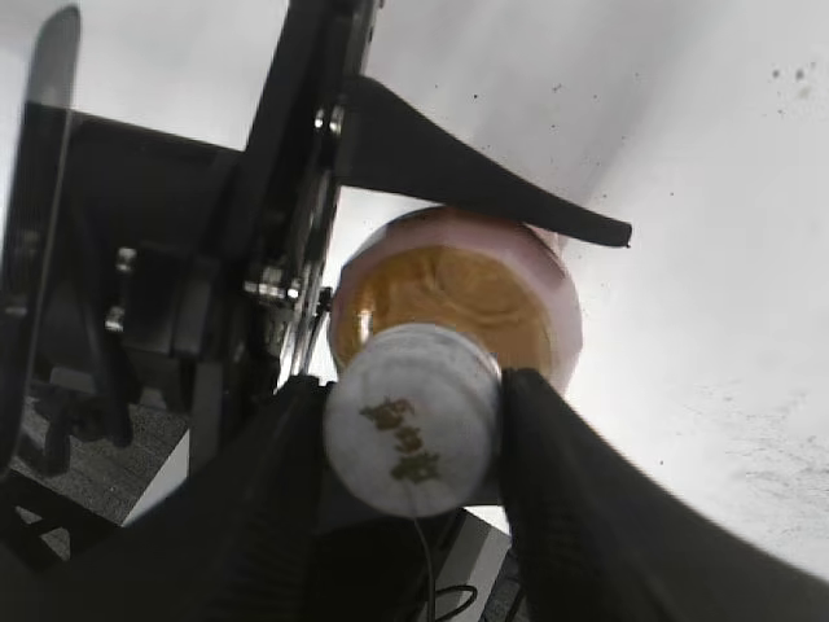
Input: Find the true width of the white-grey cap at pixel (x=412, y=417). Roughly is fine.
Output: 28 millimetres
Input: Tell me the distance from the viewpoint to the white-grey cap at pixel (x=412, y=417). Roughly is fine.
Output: 101 millimetres
